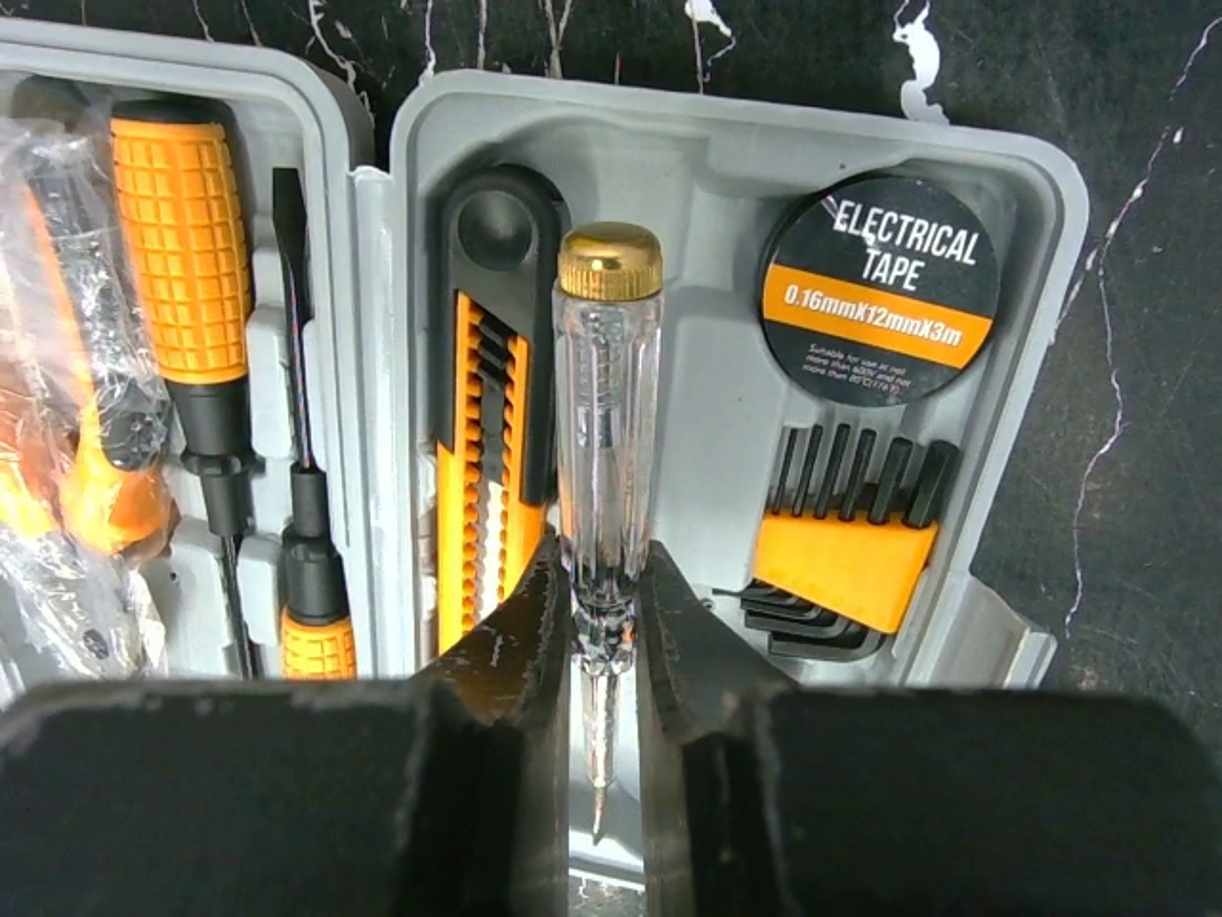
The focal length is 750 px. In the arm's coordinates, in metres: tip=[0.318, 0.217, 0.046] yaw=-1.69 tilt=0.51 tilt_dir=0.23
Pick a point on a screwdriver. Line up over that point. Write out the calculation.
Screwdriver: at (176, 182)
Spot straight below the gripper: (609, 563)
Gap right in the picture ≈ -0.088 m
Gap up in the picture ≈ 0.071 m
Picture right, in the arm's axes = (cos(yaw), sin(yaw)) = (cos(-1.69), sin(-1.69)) = (-0.119, -0.993)
Picture up, in the arm's axes = (-sin(yaw), cos(yaw)) = (0.993, -0.119)
Move = gap right × picture right + gap up × picture up = -0.088 × (-0.119, -0.993) + 0.071 × (0.993, -0.119) = (0.081, 0.079) m
New position = tip + move = (0.318, 0.217) + (0.081, 0.079) = (0.399, 0.296) m
Length of the move = √(0.081² + 0.079²) = 0.113 m
Lined up to begin with (within 0.02 m)? 0.113 ≥ 0.02, so no
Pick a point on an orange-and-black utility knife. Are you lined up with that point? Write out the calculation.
Orange-and-black utility knife: at (503, 214)
Spot straight below the gripper: (609, 563)
Gap right in the picture ≈ -0.022 m
Gap up in the picture ≈ 0.065 m
Picture right, in the arm's axes = (cos(yaw), sin(yaw)) = (cos(-1.69), sin(-1.69)) = (-0.119, -0.993)
Picture up, in the arm's axes = (-sin(yaw), cos(yaw)) = (0.993, -0.119)
Move = gap right × picture right + gap up × picture up = -0.022 × (-0.119, -0.993) + 0.065 × (0.993, -0.119) = (0.067, 0.014) m
New position = tip + move = (0.318, 0.217) + (0.067, 0.014) = (0.385, 0.231) m
Length of the move = √(0.067² + 0.014²) = 0.068 m
Lined up (within 0.02 m)? 0.068 ≥ 0.02, so no
